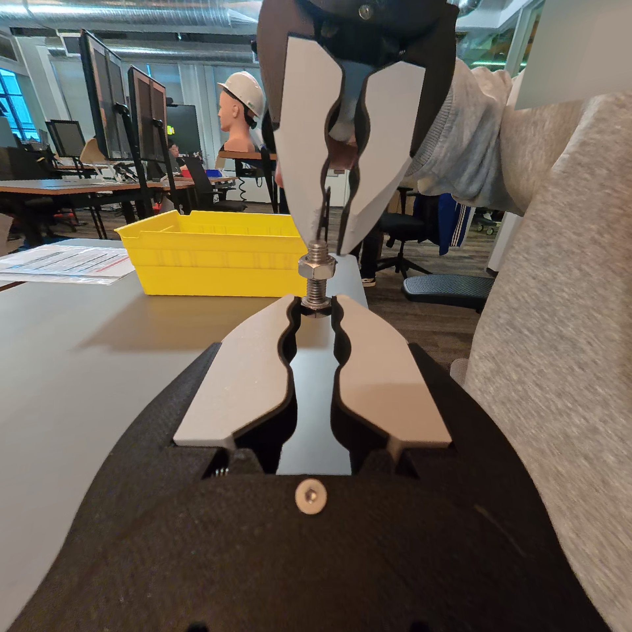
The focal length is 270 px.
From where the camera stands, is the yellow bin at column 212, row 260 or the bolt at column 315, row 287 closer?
The bolt
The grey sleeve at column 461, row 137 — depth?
Approximately 28.6 centimeters
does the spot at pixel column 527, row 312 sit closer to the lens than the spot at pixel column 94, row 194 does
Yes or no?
Yes
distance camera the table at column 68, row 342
Approximately 31.0 centimeters
